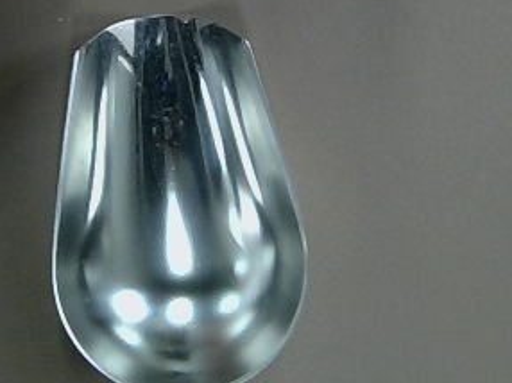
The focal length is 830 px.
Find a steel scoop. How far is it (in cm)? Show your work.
Position in the image: (179, 242)
Opposite edges: (54, 262), (302, 281)
Size in pixels = sqrt((302 - 54)^2 + (281 - 262)^2) = 249 px
Physical size: about 9.6 cm
Depth = focal length * physical size / size in pixels = 830 * 9.6 / 249 = 32.0 cm
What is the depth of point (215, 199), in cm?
32.7
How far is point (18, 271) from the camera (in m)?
0.35
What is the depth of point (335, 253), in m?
0.36
